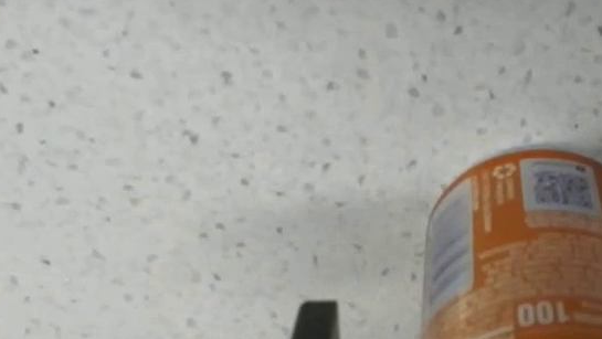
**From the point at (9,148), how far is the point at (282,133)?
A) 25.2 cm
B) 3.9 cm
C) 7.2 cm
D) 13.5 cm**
C

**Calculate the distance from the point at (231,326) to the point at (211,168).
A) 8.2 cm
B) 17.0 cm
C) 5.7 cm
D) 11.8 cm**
C

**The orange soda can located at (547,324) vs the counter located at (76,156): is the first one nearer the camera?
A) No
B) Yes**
B

